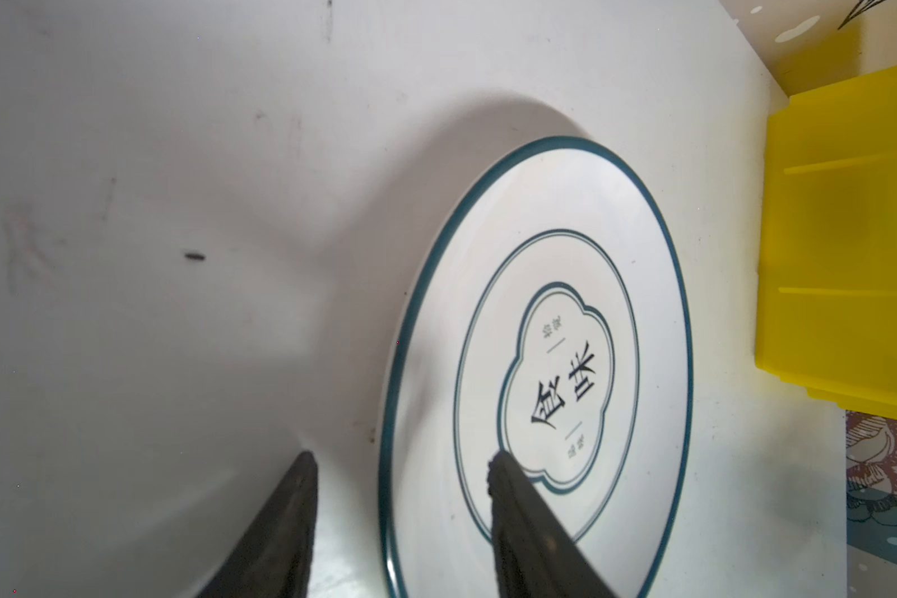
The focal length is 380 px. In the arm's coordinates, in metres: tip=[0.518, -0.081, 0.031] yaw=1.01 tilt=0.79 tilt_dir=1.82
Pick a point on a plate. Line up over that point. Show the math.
Plate: at (540, 363)
Going straight down, the gripper lands at: (377, 457)
Offset right in the image ≈ 0.073 m
Offset up in the image ≈ 0.015 m
Image right, in the arm's axes = (cos(yaw), sin(yaw)) = (cos(1.01), sin(1.01)) = (0.532, 0.847)
Image up, in the arm's axes = (-sin(yaw), cos(yaw)) = (-0.847, 0.532)
Move = offset right × image right + offset up × image up = 0.073 × (0.532, 0.847) + 0.015 × (-0.847, 0.532) = (0.026, 0.070) m
Target = tip + move = (0.518, -0.081) + (0.026, 0.070) = (0.544, -0.011) m
Distance to move = √(0.026² + 0.070²) = 0.075 m
Lined up already (within 0.02 m)? 0.075 ≥ 0.02, so no
